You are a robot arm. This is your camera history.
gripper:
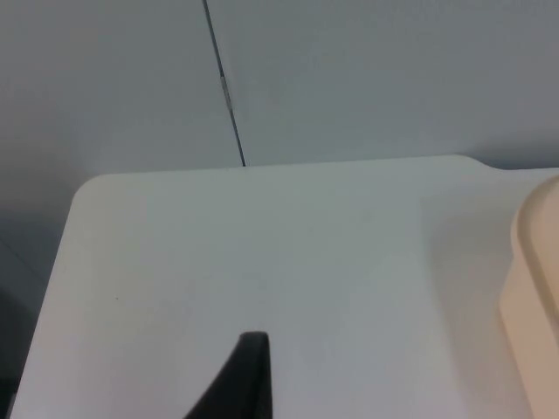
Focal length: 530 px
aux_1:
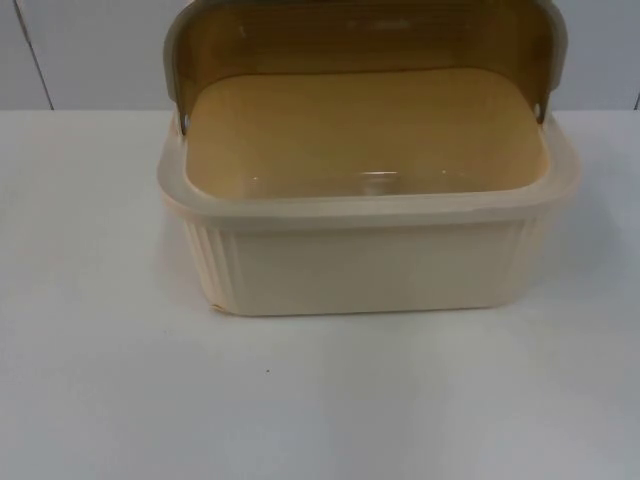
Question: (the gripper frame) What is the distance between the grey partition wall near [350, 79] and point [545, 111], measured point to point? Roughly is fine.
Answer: That's roughly 23 cm.

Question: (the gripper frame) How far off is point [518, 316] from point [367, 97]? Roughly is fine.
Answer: Around 27 cm, point to point.

